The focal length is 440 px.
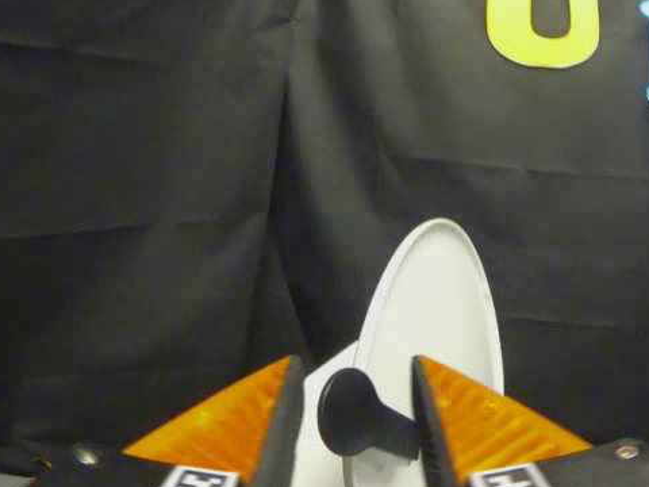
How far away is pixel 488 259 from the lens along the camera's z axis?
0.96 m

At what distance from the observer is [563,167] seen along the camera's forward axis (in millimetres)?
864

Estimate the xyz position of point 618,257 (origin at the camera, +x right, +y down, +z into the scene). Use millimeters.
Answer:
(645, 62, 832)

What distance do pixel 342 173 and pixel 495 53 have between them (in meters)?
0.50

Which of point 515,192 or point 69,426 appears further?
point 515,192

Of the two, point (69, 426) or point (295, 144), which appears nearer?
point (69, 426)

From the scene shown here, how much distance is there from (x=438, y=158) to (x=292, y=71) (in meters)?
0.44

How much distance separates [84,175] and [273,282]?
56.4 centimetres

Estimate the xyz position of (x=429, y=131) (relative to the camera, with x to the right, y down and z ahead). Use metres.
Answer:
(0.243, -0.295, 0.980)

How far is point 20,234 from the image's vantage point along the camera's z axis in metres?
0.62

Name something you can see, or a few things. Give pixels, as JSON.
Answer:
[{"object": "black knob handle", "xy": [350, 413]}, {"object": "white toilet lid", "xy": [437, 300]}]

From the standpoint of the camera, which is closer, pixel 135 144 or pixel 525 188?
pixel 135 144

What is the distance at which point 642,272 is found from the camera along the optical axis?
2.656ft

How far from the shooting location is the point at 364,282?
3.562ft

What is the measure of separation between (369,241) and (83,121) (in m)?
0.71

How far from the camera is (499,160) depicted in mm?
925

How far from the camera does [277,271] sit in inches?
44.23

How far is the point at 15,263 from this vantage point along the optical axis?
0.62 meters
